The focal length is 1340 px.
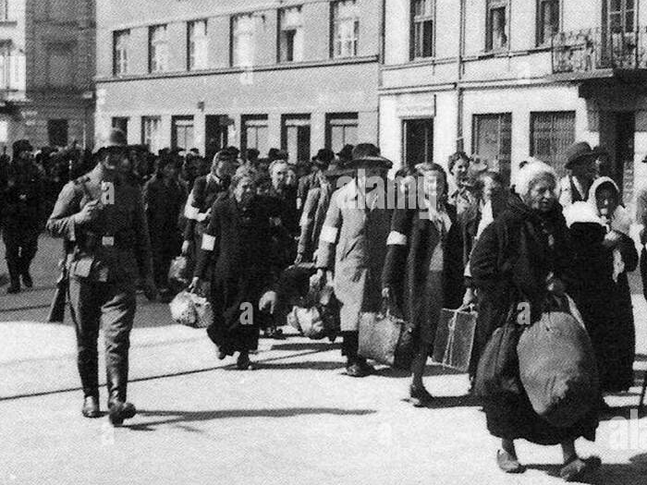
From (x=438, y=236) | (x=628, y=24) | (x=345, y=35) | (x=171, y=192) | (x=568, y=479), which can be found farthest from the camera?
(x=345, y=35)

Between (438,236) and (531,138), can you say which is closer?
(438,236)

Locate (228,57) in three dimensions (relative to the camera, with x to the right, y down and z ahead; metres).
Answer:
(-2.90, -5.66, 41.19)

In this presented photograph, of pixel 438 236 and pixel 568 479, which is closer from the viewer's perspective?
pixel 568 479

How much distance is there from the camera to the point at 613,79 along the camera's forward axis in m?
27.4

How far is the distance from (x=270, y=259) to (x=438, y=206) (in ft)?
6.59

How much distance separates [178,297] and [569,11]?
18754 mm

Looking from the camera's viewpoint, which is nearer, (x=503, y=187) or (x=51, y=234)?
(x=51, y=234)

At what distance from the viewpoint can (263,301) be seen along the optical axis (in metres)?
11.9

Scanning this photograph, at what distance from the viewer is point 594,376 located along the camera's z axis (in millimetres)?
7401

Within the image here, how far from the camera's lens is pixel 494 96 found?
31.4 meters

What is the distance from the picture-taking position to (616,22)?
28098mm

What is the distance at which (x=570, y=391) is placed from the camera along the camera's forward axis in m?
7.27

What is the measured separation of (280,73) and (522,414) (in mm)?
32041

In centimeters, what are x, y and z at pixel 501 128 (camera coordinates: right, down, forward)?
(421, -269, 3158)

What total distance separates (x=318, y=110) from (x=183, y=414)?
28.5 metres

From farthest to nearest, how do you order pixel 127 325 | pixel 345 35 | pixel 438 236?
pixel 345 35 → pixel 438 236 → pixel 127 325

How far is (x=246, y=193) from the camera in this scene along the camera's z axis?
1191cm

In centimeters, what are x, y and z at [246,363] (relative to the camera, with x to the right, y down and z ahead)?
(-67, 106, 1174)

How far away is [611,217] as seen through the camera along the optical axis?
9.99 metres

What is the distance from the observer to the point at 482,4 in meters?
31.8

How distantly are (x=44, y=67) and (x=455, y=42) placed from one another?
94.1 feet

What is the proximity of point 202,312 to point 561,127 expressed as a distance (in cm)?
1893
